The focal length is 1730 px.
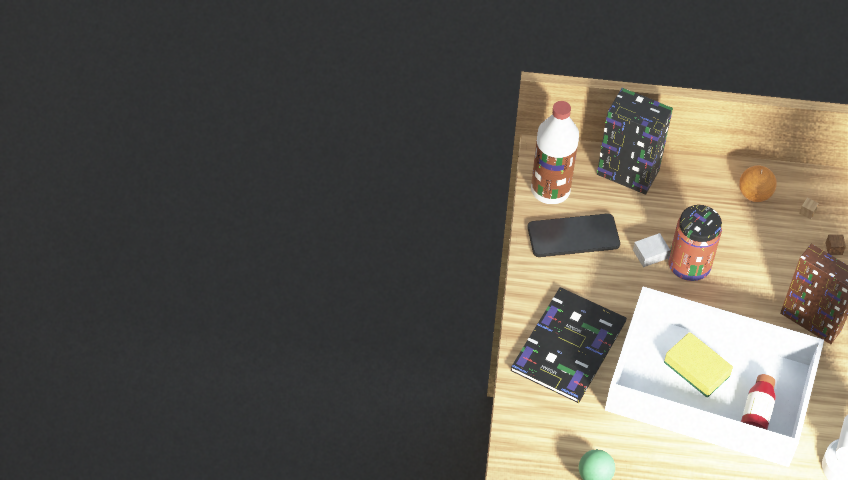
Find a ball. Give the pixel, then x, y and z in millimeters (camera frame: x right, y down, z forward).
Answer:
[596, 465], at (264, 345, 2655)

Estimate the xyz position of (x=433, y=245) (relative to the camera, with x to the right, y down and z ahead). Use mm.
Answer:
(22, 13, 4092)

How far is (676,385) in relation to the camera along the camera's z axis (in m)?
2.80

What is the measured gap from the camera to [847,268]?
108.07 inches

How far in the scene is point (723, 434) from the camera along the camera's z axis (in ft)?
8.90

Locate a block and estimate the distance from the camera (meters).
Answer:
(809,208), 2.990 meters

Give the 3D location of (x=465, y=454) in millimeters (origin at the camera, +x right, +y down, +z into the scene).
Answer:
(90, 467, 3772)

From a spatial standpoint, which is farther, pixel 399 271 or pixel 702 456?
pixel 399 271

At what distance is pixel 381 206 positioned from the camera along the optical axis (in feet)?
13.63

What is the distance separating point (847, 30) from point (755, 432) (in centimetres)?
211.3

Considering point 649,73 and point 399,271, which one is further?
point 649,73

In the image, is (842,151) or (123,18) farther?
(123,18)

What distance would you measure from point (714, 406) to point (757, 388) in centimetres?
7.6

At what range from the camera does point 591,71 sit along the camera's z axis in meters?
4.42

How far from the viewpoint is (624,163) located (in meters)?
2.99

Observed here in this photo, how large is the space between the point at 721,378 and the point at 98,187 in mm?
1907

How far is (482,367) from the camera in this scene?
12.797 feet

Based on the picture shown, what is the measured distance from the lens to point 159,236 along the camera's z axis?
4.09 metres

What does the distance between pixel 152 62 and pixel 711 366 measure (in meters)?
2.09
